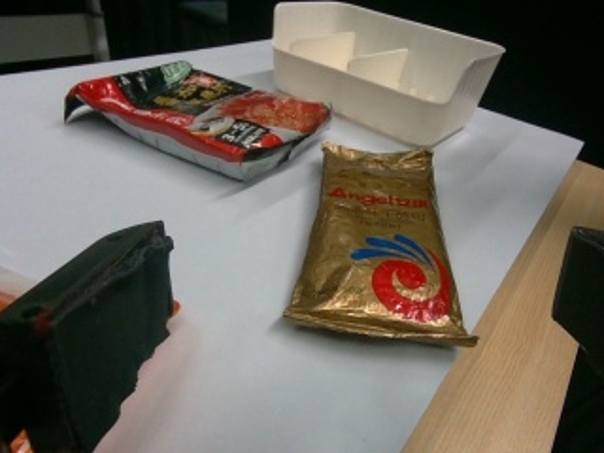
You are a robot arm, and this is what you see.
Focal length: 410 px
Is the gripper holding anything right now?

No, the gripper isn't holding anything; its jaws are open.

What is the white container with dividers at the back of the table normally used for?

It is normally used for keeping small items sorted in separate sections.

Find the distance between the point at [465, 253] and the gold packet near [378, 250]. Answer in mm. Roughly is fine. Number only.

87

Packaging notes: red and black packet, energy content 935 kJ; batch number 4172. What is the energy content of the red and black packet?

The energy content of the red and black packet is 935 kJ.

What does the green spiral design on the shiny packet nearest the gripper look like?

The spiral design on that packet is red, not green, and it looks like a swirl with blue streaks fanning out beside it.

